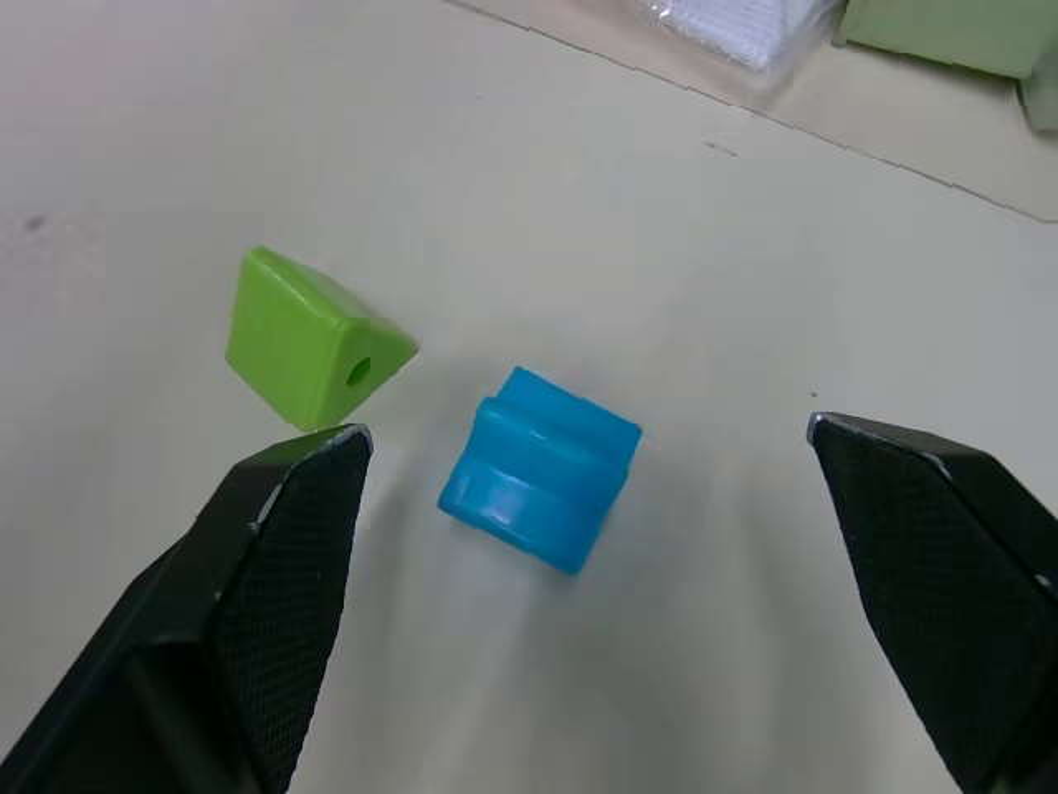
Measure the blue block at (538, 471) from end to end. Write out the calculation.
Real span ~ 3.0 cm
Endpoints: (504, 540), (575, 398)
Span in the image = sqrt((575 - 504)**2 + (540 - 398)**2) = 159 px
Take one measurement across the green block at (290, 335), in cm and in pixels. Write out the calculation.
Real span ~ 3.4 cm
Endpoints: (236, 295), (369, 394)
Span in the image = sqrt((369 - 236)**2 + (394 - 295)**2) = 166 px
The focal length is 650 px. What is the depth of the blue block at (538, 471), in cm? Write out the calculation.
Depth = focal length * real span / span in the image = 650 * 3.0 / 159 = 12.3 cm
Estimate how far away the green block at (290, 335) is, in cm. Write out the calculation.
Depth = focal length * real span / span in the image = 650 * 3.4 / 166 = 13.3 cm
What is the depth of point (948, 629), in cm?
6.9
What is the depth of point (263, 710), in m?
0.063
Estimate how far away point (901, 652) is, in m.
0.078
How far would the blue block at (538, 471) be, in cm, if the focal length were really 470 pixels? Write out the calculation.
Depth = focal length * real span / span in the image = 470 * 3.0 / 159 = 8.9 cm
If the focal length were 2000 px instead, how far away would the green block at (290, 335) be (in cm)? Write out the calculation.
Depth = focal length * real span / span in the image = 2000 * 3.4 / 166 = 41.0 cm
